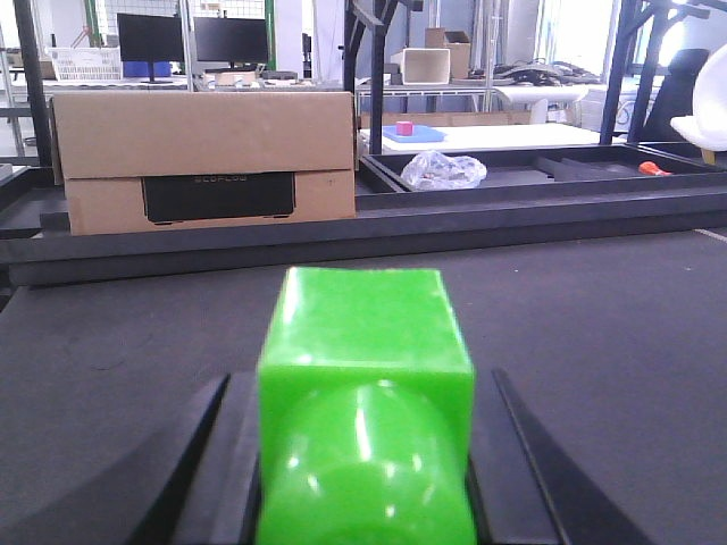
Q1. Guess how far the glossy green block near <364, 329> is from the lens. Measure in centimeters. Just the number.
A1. 9.5

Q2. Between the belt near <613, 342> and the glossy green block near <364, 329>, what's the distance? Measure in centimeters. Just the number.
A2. 72.7

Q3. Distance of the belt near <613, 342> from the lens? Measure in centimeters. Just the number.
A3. 73.0

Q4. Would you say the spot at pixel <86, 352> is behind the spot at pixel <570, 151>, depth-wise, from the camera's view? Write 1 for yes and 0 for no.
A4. 0

